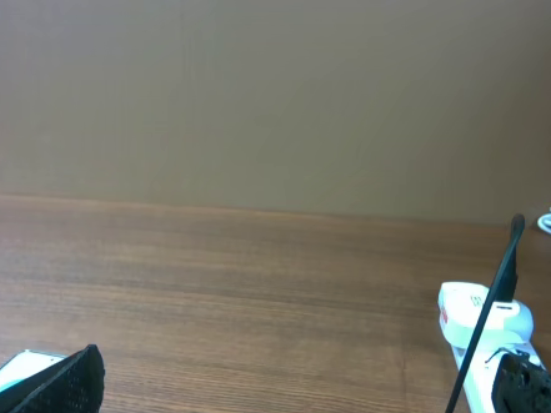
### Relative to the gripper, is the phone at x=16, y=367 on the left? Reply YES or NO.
YES

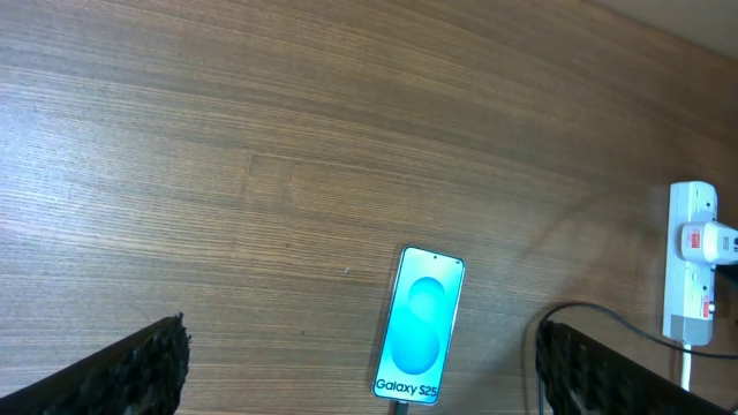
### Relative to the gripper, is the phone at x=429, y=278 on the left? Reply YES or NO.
NO

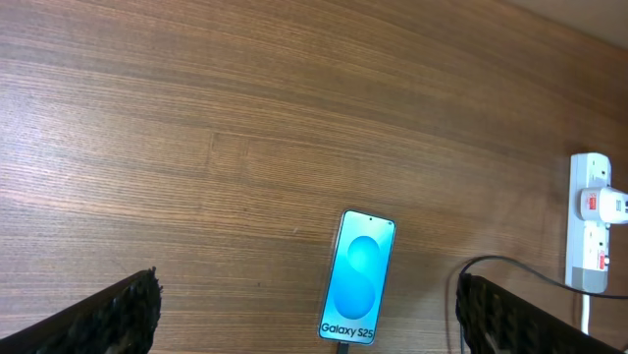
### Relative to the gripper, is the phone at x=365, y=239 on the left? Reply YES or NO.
NO

